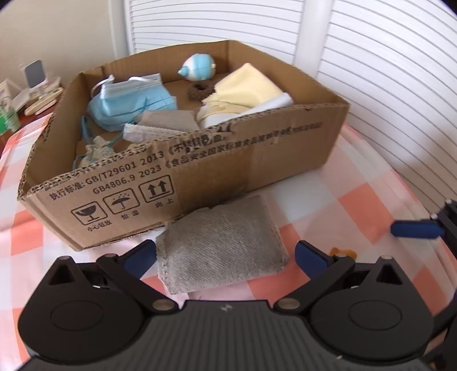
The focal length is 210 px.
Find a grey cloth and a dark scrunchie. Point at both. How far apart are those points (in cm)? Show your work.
Grey cloth: pixel (221, 245), depth ≈ 13.9 cm
Dark scrunchie: pixel (199, 90), depth ≈ 24.7 cm
Gap in the image plane ≈ 16.7 cm
Depth gap = 24.7 − 13.9 = 10.8 cm
Total distance = √(gap in the image plane² + depth gap²) = √(16.7² + 10.8²) = 19.9 cm
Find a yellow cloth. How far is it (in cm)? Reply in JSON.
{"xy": [246, 88], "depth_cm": 21.0}
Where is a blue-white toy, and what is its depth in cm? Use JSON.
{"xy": [199, 67], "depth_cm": 26.6}
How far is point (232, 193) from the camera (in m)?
0.168
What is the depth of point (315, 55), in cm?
29.8
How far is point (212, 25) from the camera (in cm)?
42.5
